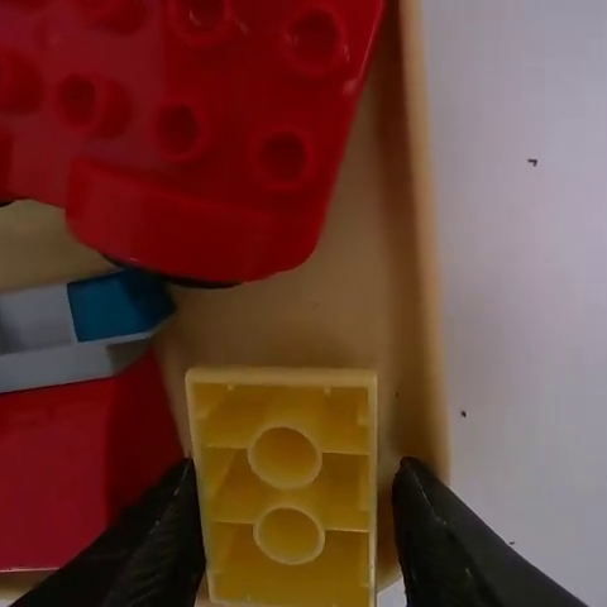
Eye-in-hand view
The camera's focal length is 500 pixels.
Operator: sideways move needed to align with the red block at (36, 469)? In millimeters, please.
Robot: left: 47
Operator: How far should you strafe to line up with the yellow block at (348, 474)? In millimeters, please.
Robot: right: 9
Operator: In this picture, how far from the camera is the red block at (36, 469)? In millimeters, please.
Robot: 88
